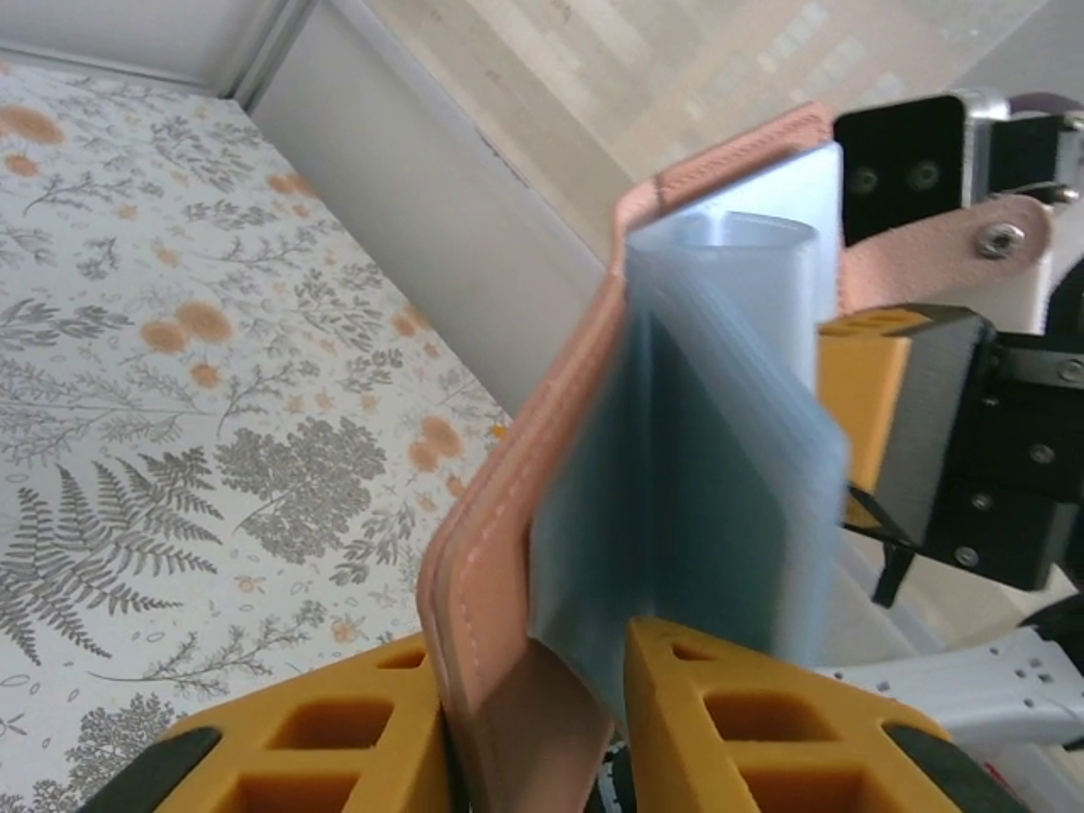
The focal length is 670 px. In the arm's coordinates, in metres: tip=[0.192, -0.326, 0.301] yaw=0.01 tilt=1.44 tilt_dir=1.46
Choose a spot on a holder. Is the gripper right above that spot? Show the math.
Holder: at (508, 492)
Spot straight below the gripper: (548, 655)
Gap right in the image ≈ -0.024 m
Gap up in the image ≈ -0.001 m
Image right, in the arm's axes = (cos(yaw), sin(yaw)) = (cos(0.01), sin(0.01)) = (1.000, 0.010)
Image up, in the arm's axes = (-sin(yaw), cos(yaw)) = (-0.010, 1.000)
Move = gap right * image right + gap up * image up = -0.024 * (1.000, 0.010) + (-0.001) * (-0.010, 1.000) = (-0.024, -0.001) m
Target = tip + move = (0.192, -0.326) + (-0.024, -0.001) = (0.168, -0.327) m
Length of the move = sqrt((-0.024)^2 + (-0.001)^2) = 0.024 m
Lined up (within 0.02 m)? 0.024 >= 0.02, so no
